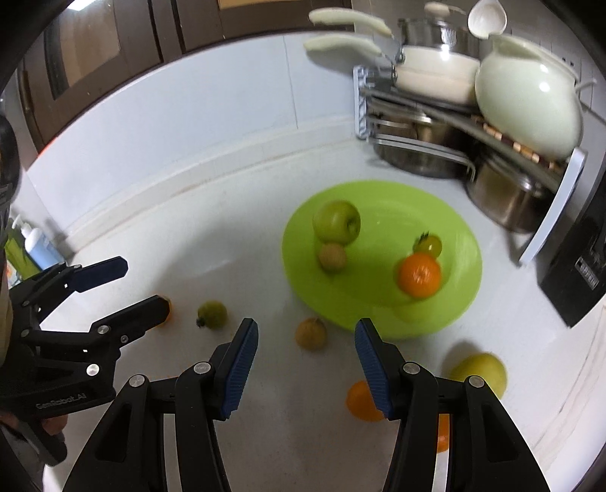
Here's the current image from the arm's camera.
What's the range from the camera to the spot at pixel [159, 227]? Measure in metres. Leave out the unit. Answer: 0.334
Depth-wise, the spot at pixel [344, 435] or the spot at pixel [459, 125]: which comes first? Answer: spot at pixel [344, 435]
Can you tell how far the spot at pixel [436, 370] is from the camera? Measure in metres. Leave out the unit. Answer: 0.159
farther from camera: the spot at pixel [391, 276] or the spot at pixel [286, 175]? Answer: spot at pixel [286, 175]
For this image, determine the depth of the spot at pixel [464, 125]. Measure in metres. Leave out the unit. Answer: 0.199
